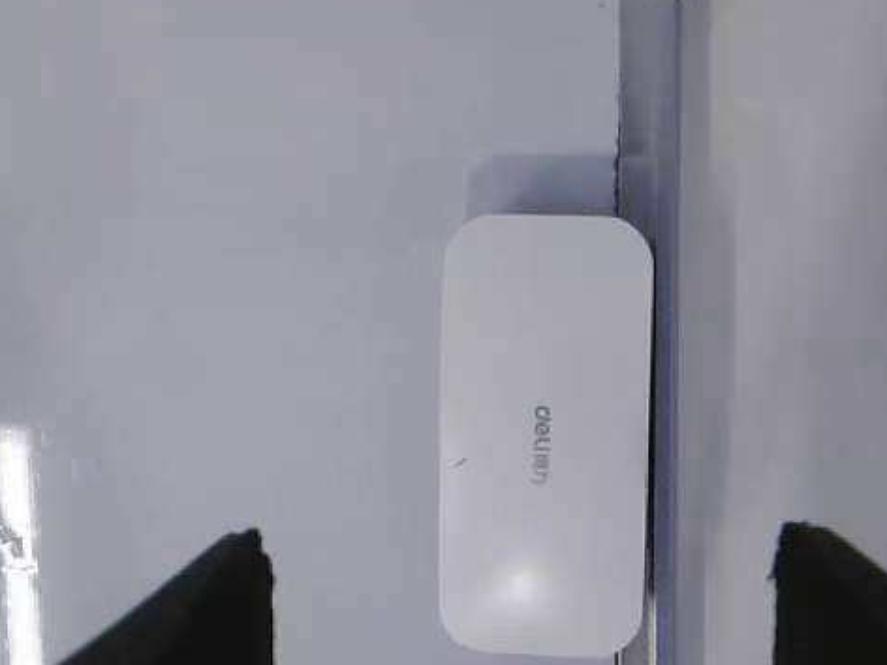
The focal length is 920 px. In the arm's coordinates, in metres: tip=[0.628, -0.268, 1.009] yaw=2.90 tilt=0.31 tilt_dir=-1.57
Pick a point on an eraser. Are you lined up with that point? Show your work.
Eraser: pixel (545, 438)
Spot straight below the gripper: (546, 421)
Error right in the picture: about 0.000 m
Error up in the picture: about -0.005 m
Picture right, in the arm's axes = (cos(yaw), sin(yaw)) = (cos(2.90), sin(2.90)) = (-0.971, 0.239)
Picture up, in the arm's axes = (-sin(yaw), cos(yaw)) = (-0.239, -0.971)
Move = error right * picture right + error up * picture up = 0.000 * (-0.971, 0.239) + (-0.005) * (-0.239, -0.971) = (0.001, 0.005) m
Goal = tip + move = (0.628, -0.268) + (0.001, 0.005) = (0.629, -0.263) m
Length of the move = sqrt(0.001^2 + 0.005^2) = 0.005 m
Lined up (within 0.02 m)? 0.005 < 0.02, so yes
